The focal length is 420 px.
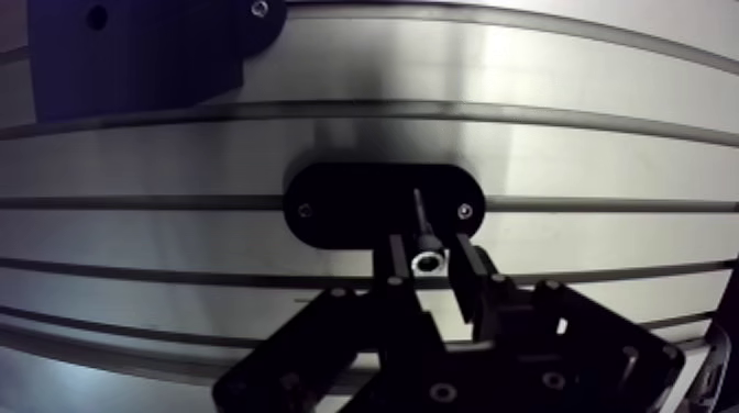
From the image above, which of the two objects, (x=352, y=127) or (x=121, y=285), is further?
(x=121, y=285)

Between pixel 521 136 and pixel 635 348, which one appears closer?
pixel 635 348

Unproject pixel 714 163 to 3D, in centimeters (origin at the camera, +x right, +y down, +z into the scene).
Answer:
(24.4, -3.2, 20.7)

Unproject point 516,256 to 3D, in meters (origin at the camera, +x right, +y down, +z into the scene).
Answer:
(0.095, 0.027, 0.234)

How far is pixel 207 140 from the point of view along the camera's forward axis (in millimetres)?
210

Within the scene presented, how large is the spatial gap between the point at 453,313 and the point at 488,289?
0.415ft

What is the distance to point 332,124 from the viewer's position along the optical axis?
0.677ft

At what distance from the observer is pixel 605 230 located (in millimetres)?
227

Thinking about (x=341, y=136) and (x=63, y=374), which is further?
(x=63, y=374)

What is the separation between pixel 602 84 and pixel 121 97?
22.8 centimetres

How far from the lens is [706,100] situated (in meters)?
0.19

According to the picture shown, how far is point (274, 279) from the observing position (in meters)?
0.25

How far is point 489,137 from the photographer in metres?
0.21

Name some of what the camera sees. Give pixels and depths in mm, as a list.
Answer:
- black oval holder [340, 205]: 212 mm

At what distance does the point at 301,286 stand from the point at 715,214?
0.970 ft

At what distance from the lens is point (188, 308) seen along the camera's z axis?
0.25 m

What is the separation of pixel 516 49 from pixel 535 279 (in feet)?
0.45

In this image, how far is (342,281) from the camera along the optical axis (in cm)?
24.4
